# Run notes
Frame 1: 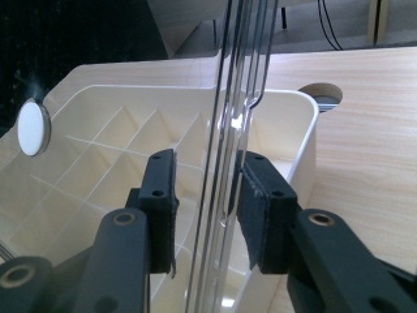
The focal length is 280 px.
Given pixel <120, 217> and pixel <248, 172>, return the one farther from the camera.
Pixel <248, 172>
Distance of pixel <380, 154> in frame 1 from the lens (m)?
~0.248m
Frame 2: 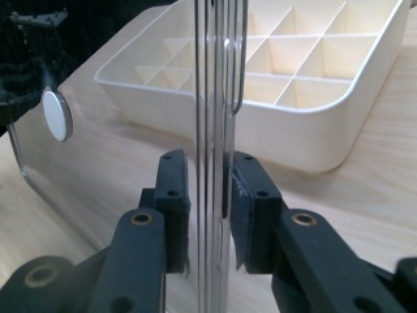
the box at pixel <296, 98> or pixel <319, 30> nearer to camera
The box at pixel <296, 98>
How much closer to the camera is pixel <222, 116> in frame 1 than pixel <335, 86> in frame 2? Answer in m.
0.156m
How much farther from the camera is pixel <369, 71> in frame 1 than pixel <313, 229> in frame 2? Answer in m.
0.246m
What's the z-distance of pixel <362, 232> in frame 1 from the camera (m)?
~0.212m
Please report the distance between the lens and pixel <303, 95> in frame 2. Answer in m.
~0.260m
